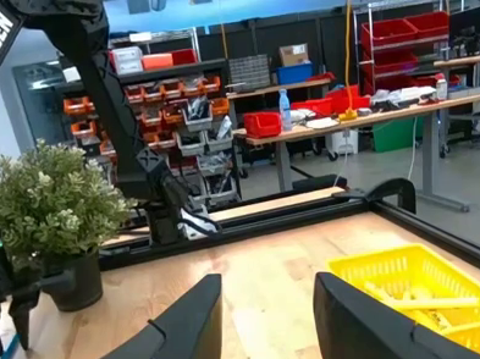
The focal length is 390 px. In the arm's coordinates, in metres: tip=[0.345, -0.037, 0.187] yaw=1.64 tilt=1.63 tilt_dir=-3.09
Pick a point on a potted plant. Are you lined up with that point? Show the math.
Potted plant: at (60, 209)
Where the gripper would land if lowered vertically: below the picture
Error right in the picture ≈ -0.221 m
Error up in the picture ≈ 0.347 m
Picture right, in the arm's axes = (cos(yaw), sin(yaw)) = (cos(1.64), sin(1.64)) = (-0.069, 0.998)
Picture up, in the arm's axes = (-sin(yaw), cos(yaw)) = (-0.998, -0.069)
Move = error right × picture right + error up × picture up = -0.221 × (-0.069, 0.998) + 0.347 × (-0.998, -0.069) = (-0.331, -0.245) m
New position = tip + move = (0.345, -0.037) + (-0.331, -0.245) = (0.014, -0.282) m
Distance to move = √((-0.331)² + (-0.245)²) = 0.412 m
Lined up (within 0.02 m)? 0.412 ≥ 0.02, so no
